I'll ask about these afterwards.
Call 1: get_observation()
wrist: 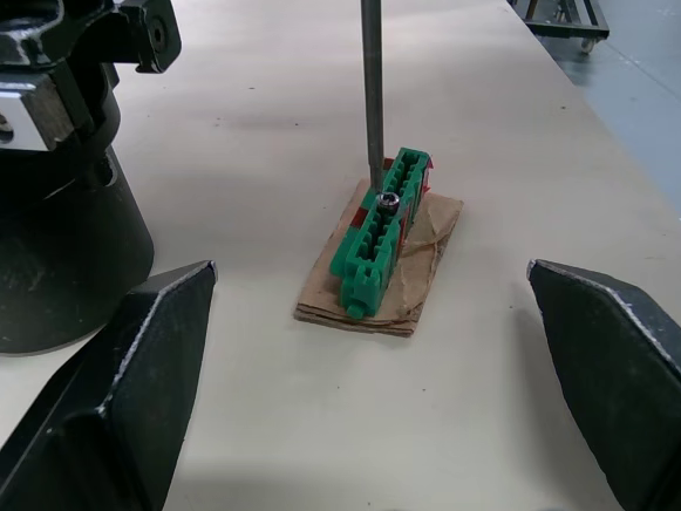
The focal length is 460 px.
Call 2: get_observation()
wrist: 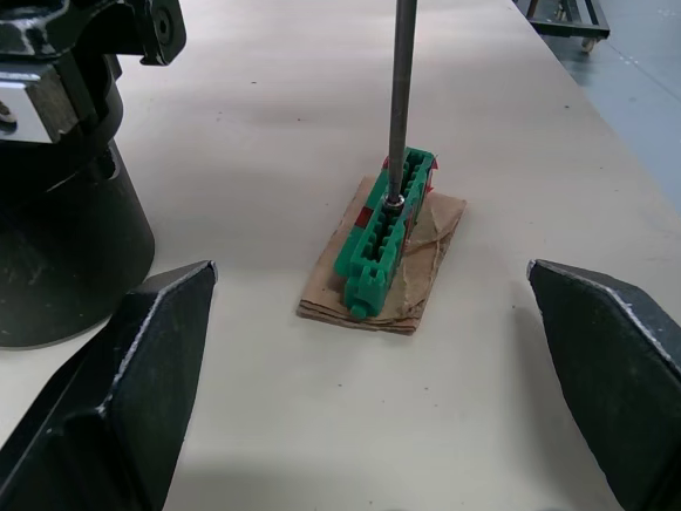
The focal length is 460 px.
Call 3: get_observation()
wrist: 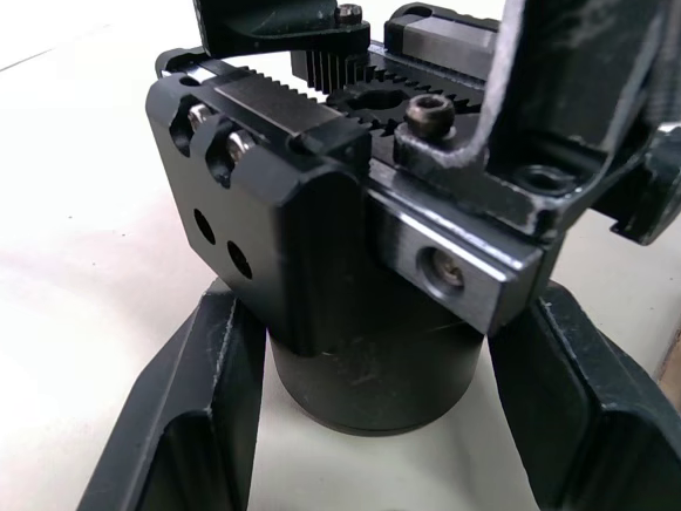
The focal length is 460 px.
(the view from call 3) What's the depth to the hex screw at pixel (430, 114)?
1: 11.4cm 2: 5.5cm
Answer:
2
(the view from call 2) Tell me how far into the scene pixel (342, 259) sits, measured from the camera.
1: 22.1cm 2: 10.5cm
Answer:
2
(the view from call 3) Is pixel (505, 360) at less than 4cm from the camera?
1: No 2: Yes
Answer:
1
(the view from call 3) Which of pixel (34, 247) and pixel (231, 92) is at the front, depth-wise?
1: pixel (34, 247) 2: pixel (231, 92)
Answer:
2
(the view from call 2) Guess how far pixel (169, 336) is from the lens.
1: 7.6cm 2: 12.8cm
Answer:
1
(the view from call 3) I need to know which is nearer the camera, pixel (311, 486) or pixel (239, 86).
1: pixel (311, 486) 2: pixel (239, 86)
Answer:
2
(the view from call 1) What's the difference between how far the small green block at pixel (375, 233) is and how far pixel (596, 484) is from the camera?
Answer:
2.8cm
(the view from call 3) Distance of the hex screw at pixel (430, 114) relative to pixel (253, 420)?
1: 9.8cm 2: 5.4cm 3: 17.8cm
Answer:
2
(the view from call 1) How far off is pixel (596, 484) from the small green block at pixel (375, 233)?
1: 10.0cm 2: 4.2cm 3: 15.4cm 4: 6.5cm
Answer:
4
